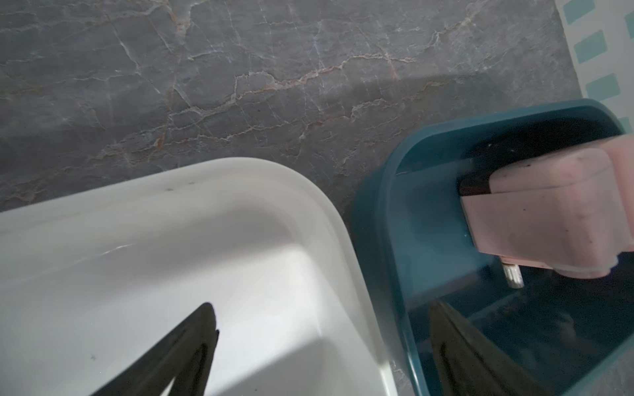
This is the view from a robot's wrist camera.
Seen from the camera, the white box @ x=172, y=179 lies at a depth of 9 cm.
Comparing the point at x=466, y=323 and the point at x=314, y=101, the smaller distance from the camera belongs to the point at x=466, y=323.
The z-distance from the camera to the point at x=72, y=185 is 13 cm.
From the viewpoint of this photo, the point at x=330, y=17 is 19 cm away.
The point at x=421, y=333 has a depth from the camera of 18 cm.
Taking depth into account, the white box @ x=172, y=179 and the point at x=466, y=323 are 12 cm apart.
